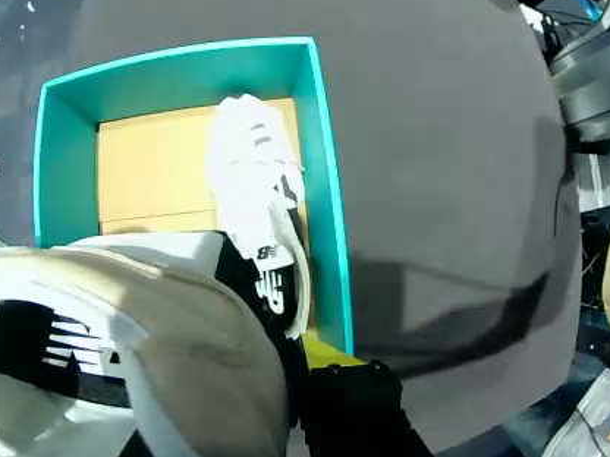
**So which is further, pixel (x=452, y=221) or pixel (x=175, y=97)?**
pixel (x=452, y=221)

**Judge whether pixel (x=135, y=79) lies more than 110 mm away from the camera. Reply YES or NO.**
YES

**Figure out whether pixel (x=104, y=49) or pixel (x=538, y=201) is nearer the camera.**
pixel (x=104, y=49)

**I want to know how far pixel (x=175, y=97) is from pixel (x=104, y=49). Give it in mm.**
197

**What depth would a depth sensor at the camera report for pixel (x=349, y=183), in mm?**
411

